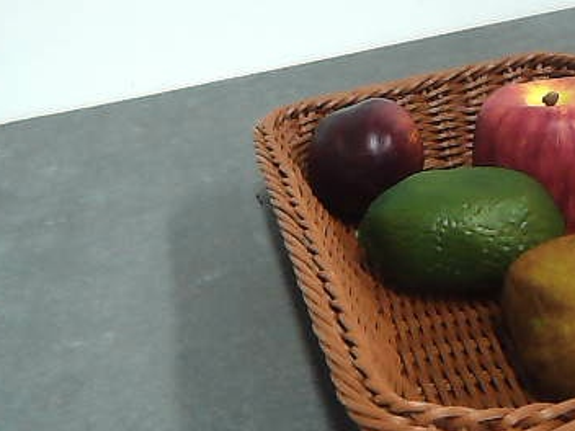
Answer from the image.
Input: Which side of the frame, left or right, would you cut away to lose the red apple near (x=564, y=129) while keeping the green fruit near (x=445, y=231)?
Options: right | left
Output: right
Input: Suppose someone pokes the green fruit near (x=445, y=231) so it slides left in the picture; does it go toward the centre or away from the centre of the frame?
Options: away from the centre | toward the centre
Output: toward the centre
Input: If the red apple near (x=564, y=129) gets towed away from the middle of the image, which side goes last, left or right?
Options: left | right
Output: left
